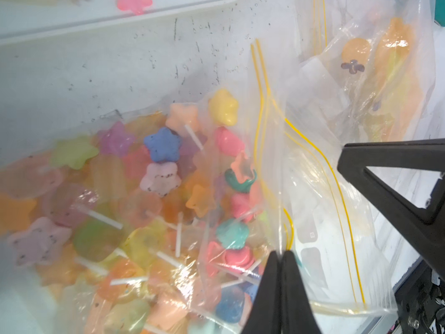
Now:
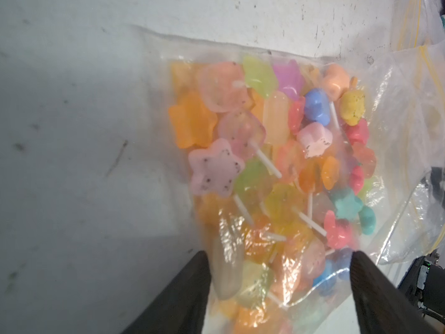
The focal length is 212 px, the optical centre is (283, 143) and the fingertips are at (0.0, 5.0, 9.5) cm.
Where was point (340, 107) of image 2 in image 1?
[201, 131]
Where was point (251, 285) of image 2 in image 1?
[119, 323]
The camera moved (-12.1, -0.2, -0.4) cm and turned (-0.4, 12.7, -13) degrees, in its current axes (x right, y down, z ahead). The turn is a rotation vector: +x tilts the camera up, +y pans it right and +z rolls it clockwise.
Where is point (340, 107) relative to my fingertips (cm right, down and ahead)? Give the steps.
In image 1: (201, 131)
Lens distortion: small
Without the rotation = (201, 131) rotated by (0.4, -12.7, 13) degrees = (147, 102)
Parallax in x = 147 − 340 = -193 px
Pixels from centre = 147 − 283 = -136 px
Depth = (focal length × move right − pixels from centre × move ahead) / parallax = (212 × (-12.1) − (-136) × (-0.4)) / (-193) = (-2565.2 − 54.4) / (-193) = -2619.6 / (-193) = 13.6 cm
Right of the camera ≈ 3.6 cm
Down from the camera ≈ -2.1 cm
From the fingertips = (right, down, depth) − fingertips = (3.6, -2.1, 13.6) − (0.0, 5.0, 9.5) = (3.6, -7.1, 4.1) cm
Between the fingers? no
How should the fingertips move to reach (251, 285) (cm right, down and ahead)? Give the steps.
In image 1: (119, 323)
Lens distortion: small
Without the rotation = (119, 323) rotated by (0.4, -12.7, 13) degrees = (-23, 310)
Parallax in x = -23 − 251 = -274 px
Pixels from centre = -23 − 283 = -306 px
Depth = (focal length × move right − pixels from centre × move ahead) / parallax = (212 × (-12.1) − (-306) × (-0.4)) / (-274) = (-2565.2 − 122.4) / (-274) = -2687.6 / (-274) = 9.8 cm
Right of the camera ≈ -1.5 cm
Down from the camera ≈ 6.2 cm
From the fingertips = (right, down, depth) − fingertips = (-1.5, 6.2, 9.8) − (0.0, 5.0, 9.5) = (-1.5, 1.2, 0.3) cm
Between the fingers? maybe
